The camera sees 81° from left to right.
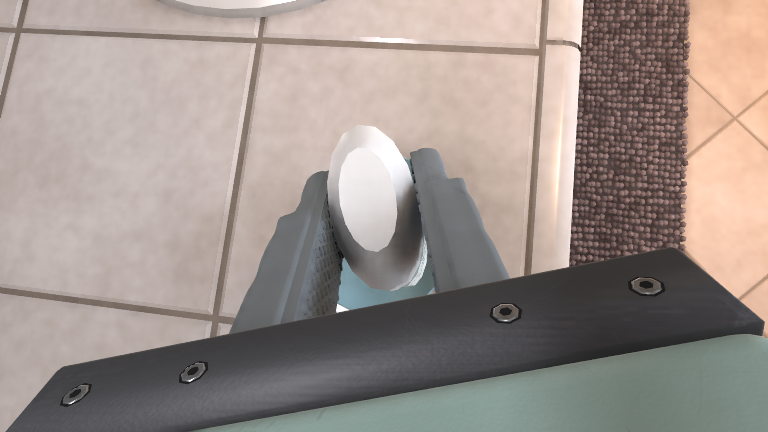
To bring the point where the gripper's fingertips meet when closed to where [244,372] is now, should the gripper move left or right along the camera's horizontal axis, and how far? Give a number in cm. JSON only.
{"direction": "left", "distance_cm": 1.9}

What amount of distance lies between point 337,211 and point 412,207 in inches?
0.97

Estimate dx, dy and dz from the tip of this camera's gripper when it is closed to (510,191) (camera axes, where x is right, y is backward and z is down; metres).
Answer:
(0.086, -0.109, -0.004)

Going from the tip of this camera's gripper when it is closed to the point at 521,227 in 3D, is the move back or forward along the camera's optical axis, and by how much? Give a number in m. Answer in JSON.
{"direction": "forward", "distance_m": 0.105}

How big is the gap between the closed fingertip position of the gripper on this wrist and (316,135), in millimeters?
146

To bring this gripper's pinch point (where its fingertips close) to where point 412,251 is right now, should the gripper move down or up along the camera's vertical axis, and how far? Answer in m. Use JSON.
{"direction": "down", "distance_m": 0.024}

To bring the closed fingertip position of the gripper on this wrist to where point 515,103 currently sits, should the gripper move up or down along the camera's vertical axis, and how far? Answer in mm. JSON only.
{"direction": "up", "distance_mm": 64}

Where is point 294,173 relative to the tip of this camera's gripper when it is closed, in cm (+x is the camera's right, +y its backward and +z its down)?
(-6.0, -12.9, -1.8)

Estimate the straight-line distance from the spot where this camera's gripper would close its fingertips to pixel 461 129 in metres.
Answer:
0.14

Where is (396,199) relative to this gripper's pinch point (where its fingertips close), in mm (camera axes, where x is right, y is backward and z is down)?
(6, 45, 7)

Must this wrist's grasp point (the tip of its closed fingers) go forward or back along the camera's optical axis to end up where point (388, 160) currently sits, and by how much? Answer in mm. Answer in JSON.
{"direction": "back", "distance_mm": 40}

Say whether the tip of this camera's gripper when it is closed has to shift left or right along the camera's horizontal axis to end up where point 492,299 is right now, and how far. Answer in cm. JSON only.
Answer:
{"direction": "right", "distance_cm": 2.0}

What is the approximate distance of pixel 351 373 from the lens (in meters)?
0.06

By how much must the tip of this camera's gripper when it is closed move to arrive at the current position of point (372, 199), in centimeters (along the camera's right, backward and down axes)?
(-0.1, 4.4, 0.7)

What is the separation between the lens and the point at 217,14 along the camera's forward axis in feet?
1.11

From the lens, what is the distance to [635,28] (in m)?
1.12

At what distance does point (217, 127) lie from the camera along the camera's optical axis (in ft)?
1.07

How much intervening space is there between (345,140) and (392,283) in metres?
0.05

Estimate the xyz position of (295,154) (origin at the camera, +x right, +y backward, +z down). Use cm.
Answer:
(-6.2, -31.6, -4.3)

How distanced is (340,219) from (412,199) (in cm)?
2.5
